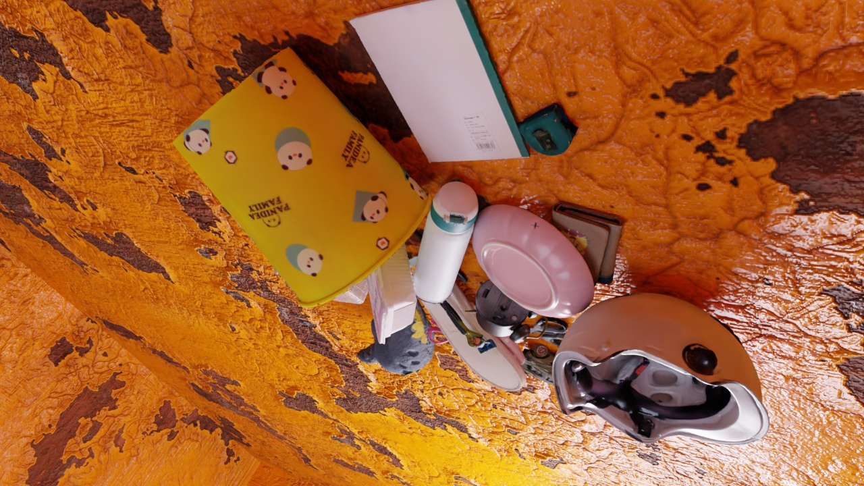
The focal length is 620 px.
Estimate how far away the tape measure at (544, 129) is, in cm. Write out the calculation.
Edges: (533, 113), (563, 152)
Real span ~ 5.3 cm
Apparent span = sqrt((563 - 533)**2 + (152 - 113)**2) = 49 px
Distance from the camera = focal length * real span / apparent span = 620 * 5.3 / 49 = 67.1 cm
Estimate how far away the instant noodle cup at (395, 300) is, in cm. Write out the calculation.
Edges: (403, 245), (380, 343)
Real span ~ 15.8 cm
Apparent span = sqrt((403 - 380)**2 + (343 - 245)**2) = 101 px
Distance from the camera = focal length * real span / apparent span = 620 * 15.8 / 101 = 97.0 cm
